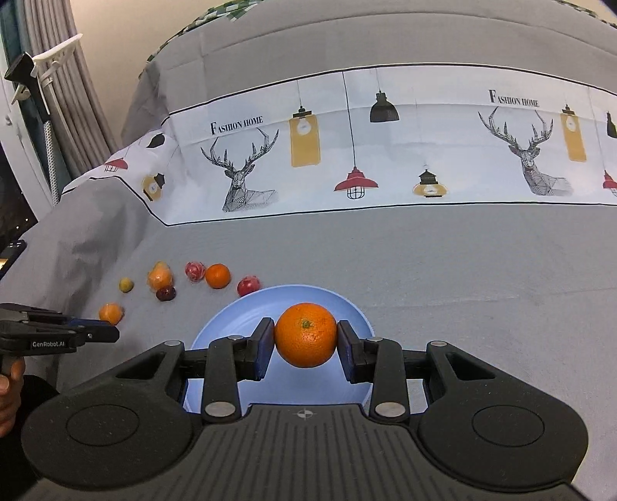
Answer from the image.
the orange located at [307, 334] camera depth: 129 millimeters
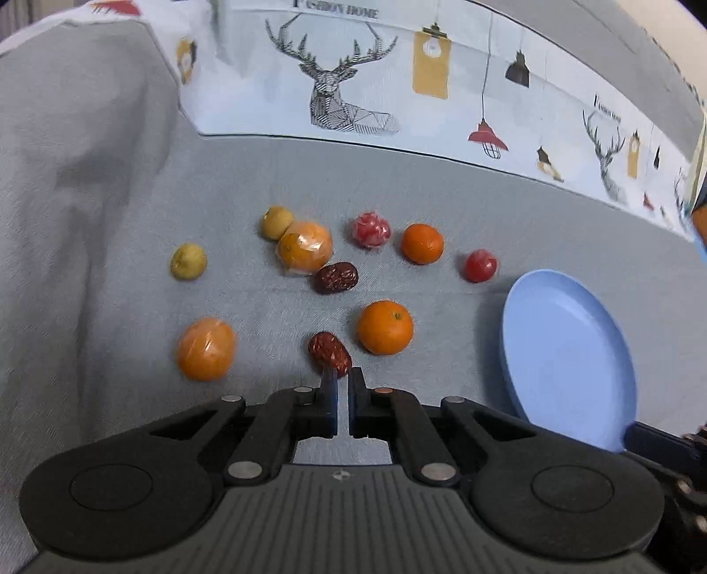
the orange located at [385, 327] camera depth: 216 millimeters
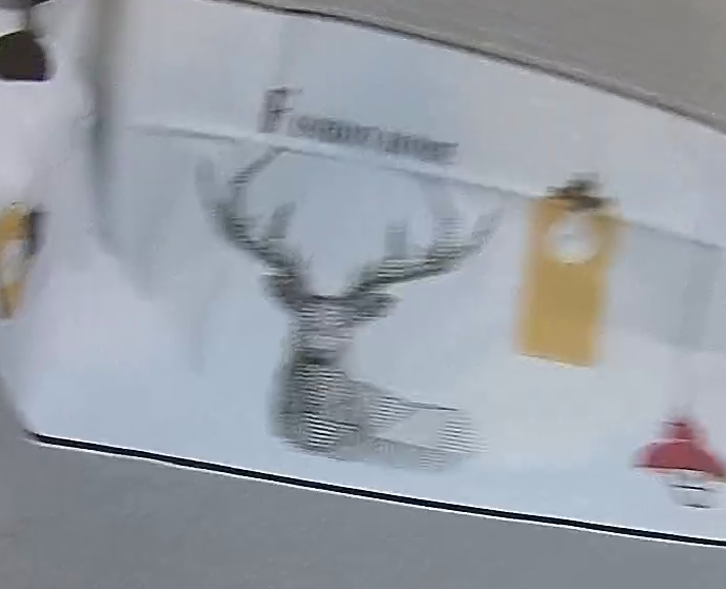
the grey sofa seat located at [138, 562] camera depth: 334 millimeters
